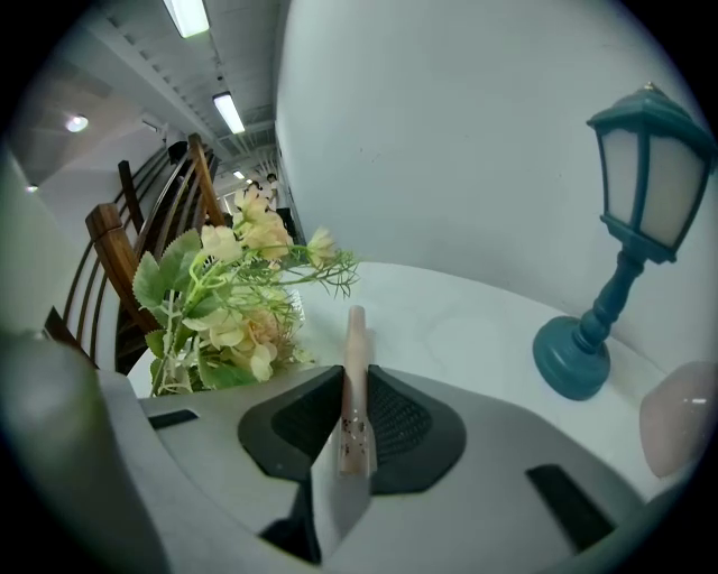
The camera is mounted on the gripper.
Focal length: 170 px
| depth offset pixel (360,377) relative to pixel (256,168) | -2.733 m |
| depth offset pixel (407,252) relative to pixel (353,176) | -0.089 m |
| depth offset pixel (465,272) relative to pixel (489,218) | 0.073 m |
